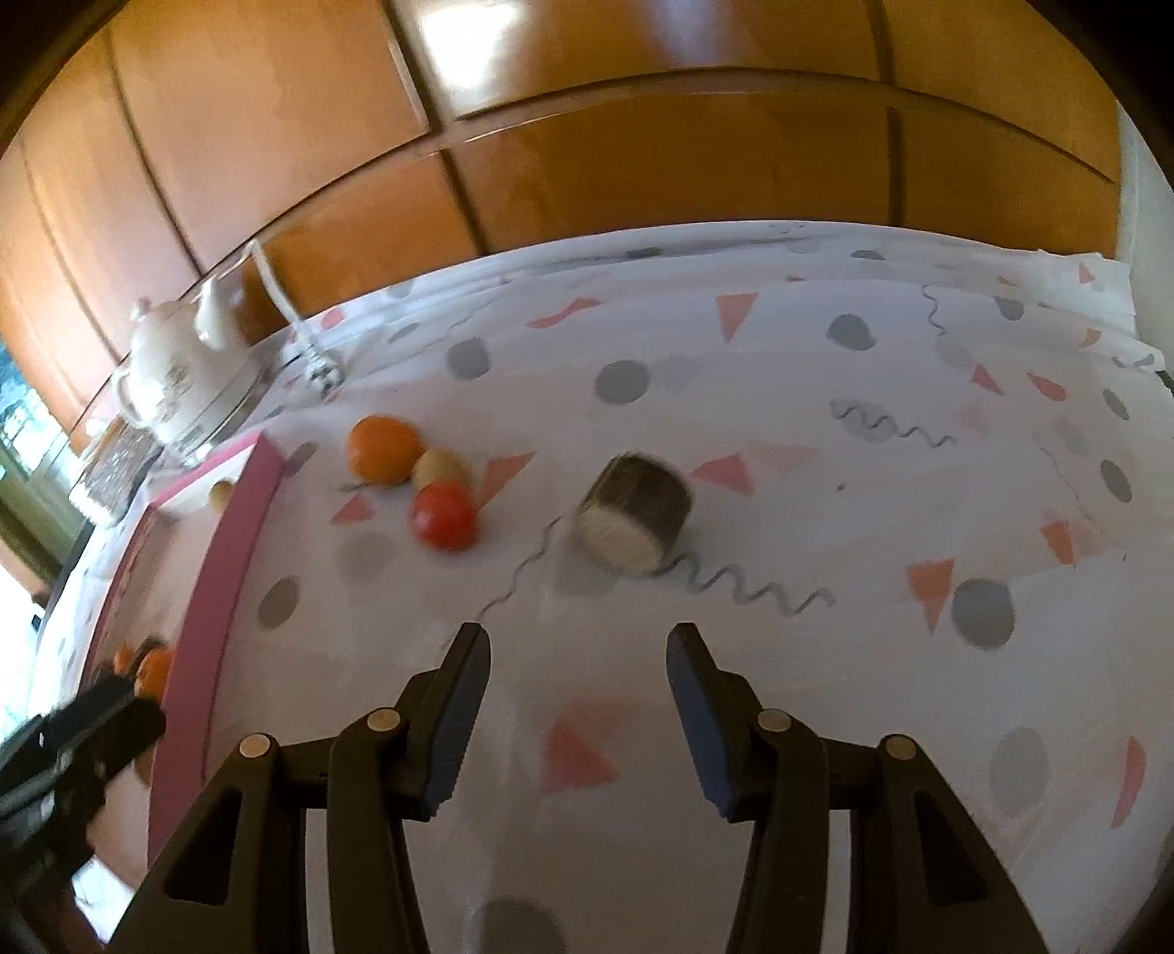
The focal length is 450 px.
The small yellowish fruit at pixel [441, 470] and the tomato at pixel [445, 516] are 3 centimeters apart.
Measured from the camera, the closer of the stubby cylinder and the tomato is the stubby cylinder.
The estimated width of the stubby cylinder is 3 centimeters.
